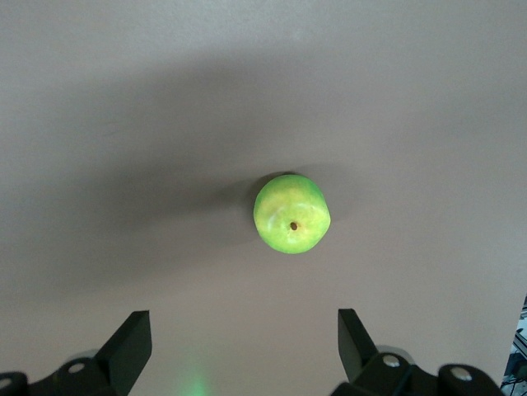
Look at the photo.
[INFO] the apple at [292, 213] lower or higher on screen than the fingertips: higher
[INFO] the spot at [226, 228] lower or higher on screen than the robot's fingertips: higher
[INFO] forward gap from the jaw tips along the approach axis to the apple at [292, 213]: 15.7 cm
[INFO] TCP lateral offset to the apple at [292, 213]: 3.9 cm to the right
